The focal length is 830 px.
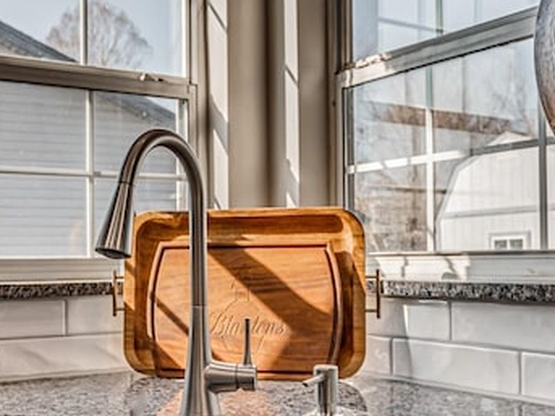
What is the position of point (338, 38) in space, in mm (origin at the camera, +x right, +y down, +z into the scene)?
(137, -385, 1955)

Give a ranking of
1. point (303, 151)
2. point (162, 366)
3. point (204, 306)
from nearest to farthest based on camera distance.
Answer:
point (204, 306)
point (162, 366)
point (303, 151)

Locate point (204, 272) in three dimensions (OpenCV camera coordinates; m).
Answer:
(-0.12, 0.11, 1.35)

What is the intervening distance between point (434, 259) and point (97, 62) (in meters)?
0.84

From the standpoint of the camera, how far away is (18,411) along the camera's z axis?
1.28 meters

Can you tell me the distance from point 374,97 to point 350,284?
526 mm

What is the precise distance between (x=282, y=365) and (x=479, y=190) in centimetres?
50

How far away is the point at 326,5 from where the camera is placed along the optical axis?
6.46ft

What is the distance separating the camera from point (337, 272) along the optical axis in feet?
4.97

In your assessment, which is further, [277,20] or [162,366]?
[277,20]

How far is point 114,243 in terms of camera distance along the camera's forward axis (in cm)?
117

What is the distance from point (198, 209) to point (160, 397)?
0.34 meters

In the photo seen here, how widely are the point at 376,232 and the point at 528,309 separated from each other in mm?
436

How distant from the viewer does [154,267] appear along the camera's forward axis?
159 centimetres

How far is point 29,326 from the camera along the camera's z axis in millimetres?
1612

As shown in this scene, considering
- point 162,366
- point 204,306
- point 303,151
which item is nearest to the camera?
point 204,306

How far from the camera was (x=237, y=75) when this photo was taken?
1939 mm

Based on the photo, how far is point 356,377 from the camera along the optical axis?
1.67 metres

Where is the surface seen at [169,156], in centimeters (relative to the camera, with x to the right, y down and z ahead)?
(-25, -12, 192)

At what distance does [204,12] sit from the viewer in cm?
198

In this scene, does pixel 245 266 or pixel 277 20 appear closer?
pixel 245 266

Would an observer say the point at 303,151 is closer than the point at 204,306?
No

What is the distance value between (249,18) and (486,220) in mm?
744
